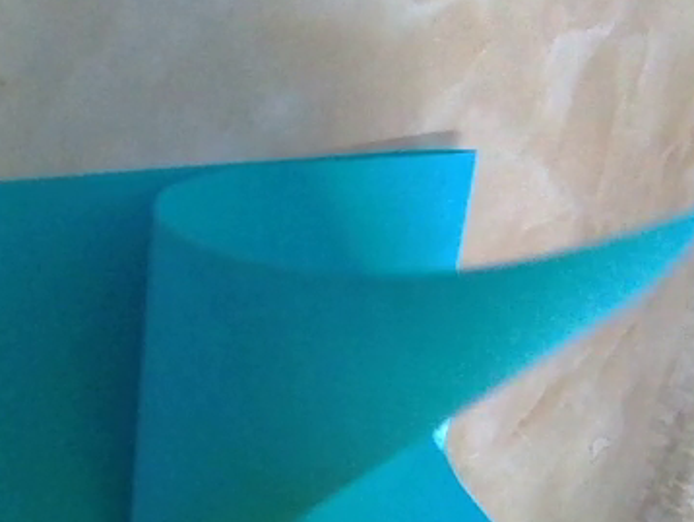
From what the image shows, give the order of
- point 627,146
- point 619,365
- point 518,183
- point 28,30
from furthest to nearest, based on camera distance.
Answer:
point 619,365 → point 627,146 → point 518,183 → point 28,30

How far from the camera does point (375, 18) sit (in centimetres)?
7.9

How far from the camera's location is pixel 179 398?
65 mm

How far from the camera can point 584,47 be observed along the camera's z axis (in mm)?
120

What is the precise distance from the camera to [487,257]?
0.369 feet

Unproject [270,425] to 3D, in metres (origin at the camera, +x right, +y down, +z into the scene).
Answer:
(-0.007, 0.015, 0.068)

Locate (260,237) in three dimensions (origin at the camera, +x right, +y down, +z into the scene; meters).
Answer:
(-0.008, -0.002, 0.072)

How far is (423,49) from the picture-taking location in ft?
0.286

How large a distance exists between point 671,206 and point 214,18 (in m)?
0.143

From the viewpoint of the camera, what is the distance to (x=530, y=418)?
14.4cm

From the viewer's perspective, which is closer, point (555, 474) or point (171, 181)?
point (171, 181)

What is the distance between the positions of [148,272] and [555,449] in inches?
4.74

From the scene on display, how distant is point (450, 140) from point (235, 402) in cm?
4.6

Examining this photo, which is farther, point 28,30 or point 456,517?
point 456,517

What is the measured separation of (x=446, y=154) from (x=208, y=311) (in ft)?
0.140

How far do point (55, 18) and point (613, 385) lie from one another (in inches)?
6.30

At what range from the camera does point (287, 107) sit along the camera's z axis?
7.2 centimetres

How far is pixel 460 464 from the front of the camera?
0.124m

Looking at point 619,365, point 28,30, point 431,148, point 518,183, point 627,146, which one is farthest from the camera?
point 619,365

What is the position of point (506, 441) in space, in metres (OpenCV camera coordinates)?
(0.029, 0.033, 0.137)

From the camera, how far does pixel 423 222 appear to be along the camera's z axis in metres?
0.094

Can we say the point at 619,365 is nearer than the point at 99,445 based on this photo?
No

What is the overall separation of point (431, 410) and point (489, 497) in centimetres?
7.3
